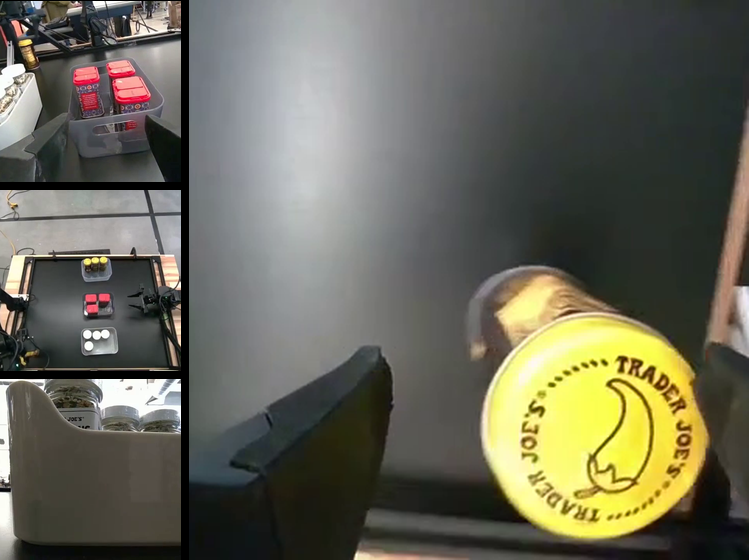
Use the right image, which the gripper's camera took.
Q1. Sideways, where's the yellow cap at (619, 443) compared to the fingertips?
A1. 0.015 metres to the right

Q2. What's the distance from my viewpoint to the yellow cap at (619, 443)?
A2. roughly 0.105 metres

